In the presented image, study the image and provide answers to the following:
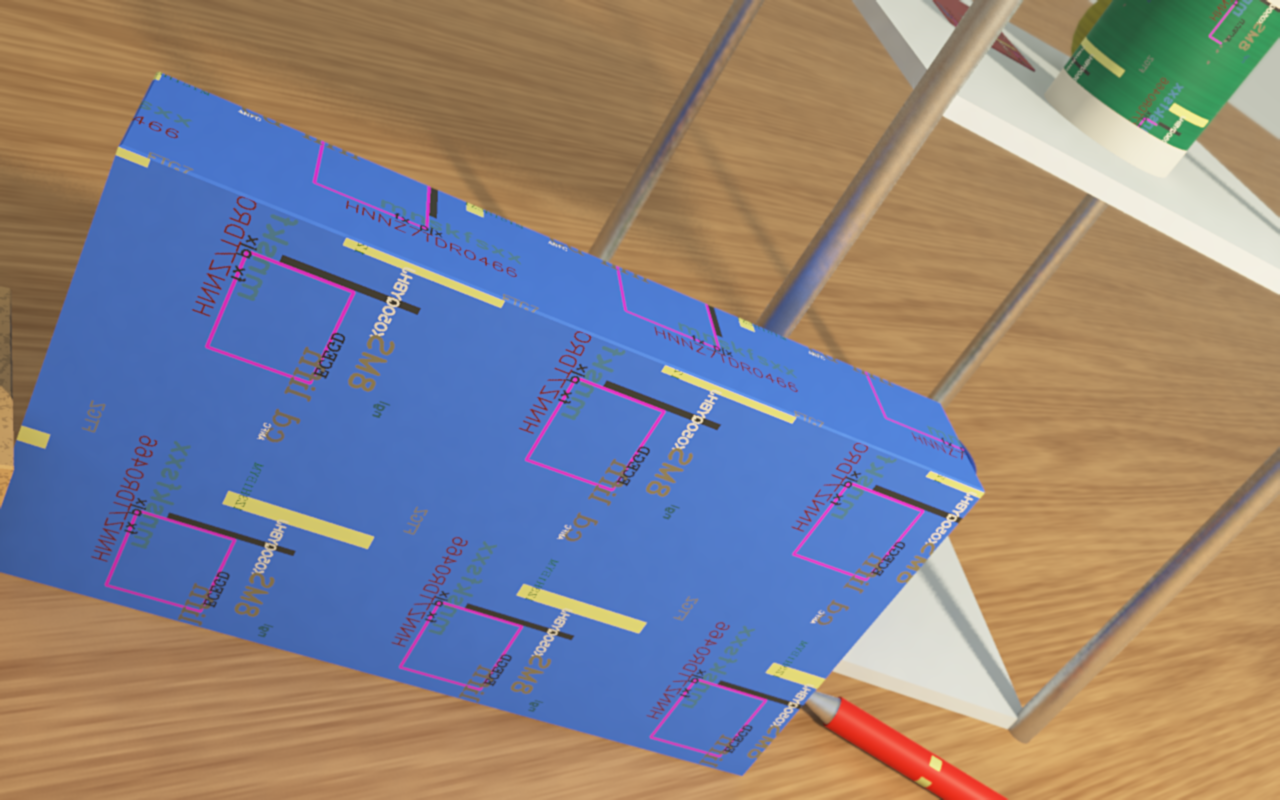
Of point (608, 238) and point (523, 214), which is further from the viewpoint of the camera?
point (523, 214)

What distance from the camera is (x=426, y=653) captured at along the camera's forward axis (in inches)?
20.49

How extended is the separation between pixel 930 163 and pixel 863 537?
1.25 meters

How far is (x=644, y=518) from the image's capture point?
0.49 m

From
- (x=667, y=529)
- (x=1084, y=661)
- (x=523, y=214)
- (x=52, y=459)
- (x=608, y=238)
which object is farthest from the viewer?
(x=523, y=214)

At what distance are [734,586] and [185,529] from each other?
21.0 centimetres

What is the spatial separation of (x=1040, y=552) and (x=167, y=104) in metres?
0.71

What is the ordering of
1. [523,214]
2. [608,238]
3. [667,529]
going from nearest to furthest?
[667,529] → [608,238] → [523,214]

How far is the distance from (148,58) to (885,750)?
620mm

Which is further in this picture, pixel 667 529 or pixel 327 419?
pixel 667 529

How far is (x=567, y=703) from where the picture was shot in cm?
54.7

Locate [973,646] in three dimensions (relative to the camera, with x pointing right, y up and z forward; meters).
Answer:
(0.196, -0.145, 0.762)

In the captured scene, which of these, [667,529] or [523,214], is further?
[523,214]

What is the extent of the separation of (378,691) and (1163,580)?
0.40 m

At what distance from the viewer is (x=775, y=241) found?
115.6cm

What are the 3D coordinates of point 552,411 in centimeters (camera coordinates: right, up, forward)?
(-3.1, -0.4, 45.7)

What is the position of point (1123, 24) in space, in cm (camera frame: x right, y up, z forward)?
(21.4, 16.6, 57.4)

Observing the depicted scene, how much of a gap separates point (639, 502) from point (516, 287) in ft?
0.33

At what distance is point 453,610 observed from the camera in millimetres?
508

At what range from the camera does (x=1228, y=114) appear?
423.7cm

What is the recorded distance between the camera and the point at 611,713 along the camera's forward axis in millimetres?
553

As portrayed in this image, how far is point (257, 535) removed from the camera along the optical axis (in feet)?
1.56

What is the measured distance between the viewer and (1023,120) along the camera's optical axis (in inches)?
21.05
